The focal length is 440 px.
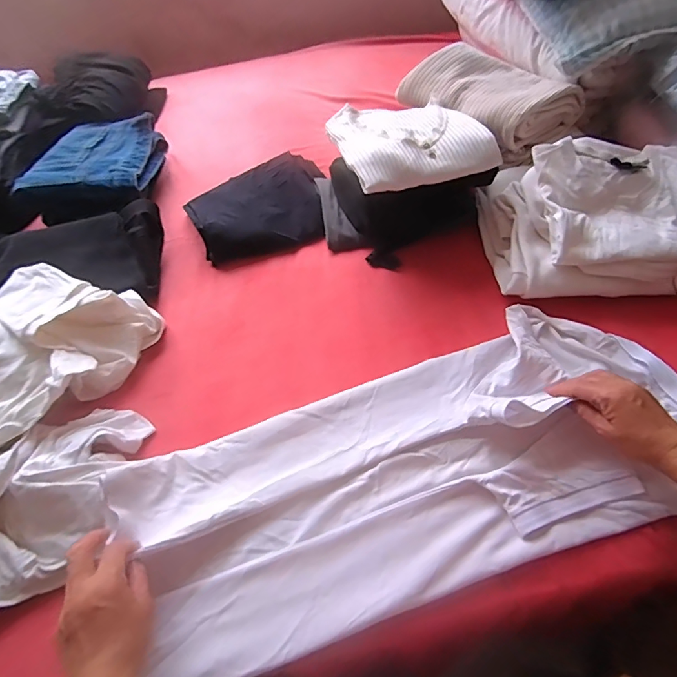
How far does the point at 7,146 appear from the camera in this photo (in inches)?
34.04

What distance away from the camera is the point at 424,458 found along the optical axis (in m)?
0.538

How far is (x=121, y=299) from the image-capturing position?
25.73 inches

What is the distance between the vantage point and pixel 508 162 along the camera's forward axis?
2.493ft

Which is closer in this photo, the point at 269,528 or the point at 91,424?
the point at 269,528

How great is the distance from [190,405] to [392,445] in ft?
0.957

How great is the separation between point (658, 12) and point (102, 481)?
102.1cm

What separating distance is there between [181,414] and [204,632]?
26.0cm

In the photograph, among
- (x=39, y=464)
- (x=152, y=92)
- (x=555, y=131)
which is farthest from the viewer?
(x=152, y=92)

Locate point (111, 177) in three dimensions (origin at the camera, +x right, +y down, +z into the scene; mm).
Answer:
(-403, -290, 790)

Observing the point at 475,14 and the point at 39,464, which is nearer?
the point at 39,464

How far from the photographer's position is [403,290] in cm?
68.9

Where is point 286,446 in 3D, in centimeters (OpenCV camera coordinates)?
(-6.5, 13.5, 56.6)

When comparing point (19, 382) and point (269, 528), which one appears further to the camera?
point (19, 382)

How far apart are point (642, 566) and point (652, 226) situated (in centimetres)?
45.6

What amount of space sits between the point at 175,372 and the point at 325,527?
0.316m

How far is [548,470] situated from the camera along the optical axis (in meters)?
0.513

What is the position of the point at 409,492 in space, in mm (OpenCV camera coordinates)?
(85, 180, 525)

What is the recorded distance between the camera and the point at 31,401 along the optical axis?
564 mm

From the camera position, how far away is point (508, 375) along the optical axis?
22.46 inches

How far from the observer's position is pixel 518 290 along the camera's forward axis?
632mm

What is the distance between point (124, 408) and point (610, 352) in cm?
66.9

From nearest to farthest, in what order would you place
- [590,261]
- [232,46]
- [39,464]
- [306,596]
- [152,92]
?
1. [306,596]
2. [39,464]
3. [590,261]
4. [152,92]
5. [232,46]
